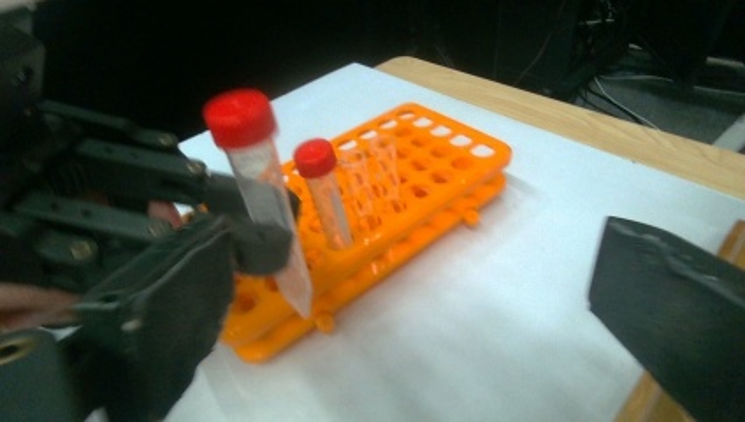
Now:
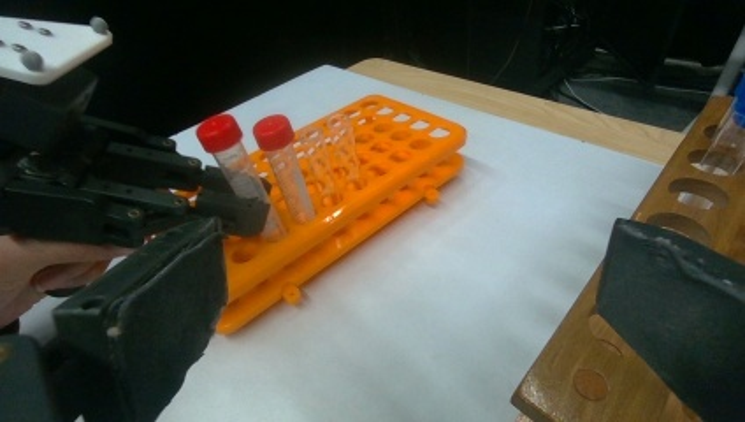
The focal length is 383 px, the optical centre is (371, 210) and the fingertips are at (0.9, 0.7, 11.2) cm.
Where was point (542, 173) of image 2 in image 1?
[589, 196]
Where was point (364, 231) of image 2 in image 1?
[401, 255]
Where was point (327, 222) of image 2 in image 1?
[365, 248]
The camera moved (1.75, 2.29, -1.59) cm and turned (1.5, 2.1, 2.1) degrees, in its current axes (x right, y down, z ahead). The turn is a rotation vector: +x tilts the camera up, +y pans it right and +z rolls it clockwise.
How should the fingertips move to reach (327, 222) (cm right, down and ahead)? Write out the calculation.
In image 1: (365, 248)
Lens distortion: small
With the camera's turn undone = (365, 248) rotated by (-1.5, -2.1, -2.1) degrees = (352, 259)
Disparity in y = 259 - 222 = 37 px
Pixels from centre = 259 - 210 = 49 px
Depth = (focal length * move down - pixels from centre * move ahead) / disparity = (383 * 2.29 - 49 * (-1.59)) / 37 = (877.07 - (-77.91)) / 37 = 954.98 / 37 = 25.8 cm
Right of the camera = (x - centre x) * depth / focal length = (327 - 371) * 25.8 / 383 = -3.0 cm
Down from the camera = (y - centre y) * depth / focal length = (222 - 210) * 25.8 / 383 = 0.8 cm
From the fingertips = (right, down, depth) - fingertips = (-3.0, 0.8, 25.8) - (0.9, 0.7, 11.2) = (-3.9, 0.1, 14.6) cm
If I closed now, would that point be between the fingertips? no
